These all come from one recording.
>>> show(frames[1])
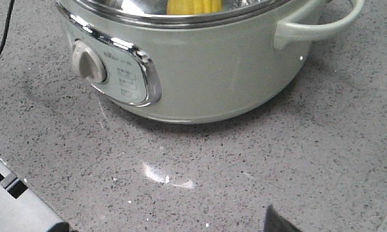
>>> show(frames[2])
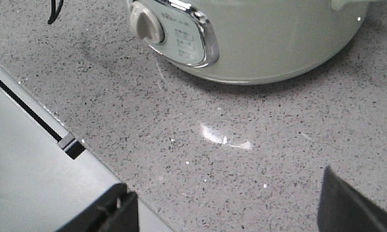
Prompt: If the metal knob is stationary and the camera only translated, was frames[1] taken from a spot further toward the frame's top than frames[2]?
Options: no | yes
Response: yes

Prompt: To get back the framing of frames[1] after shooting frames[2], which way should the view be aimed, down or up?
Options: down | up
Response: up

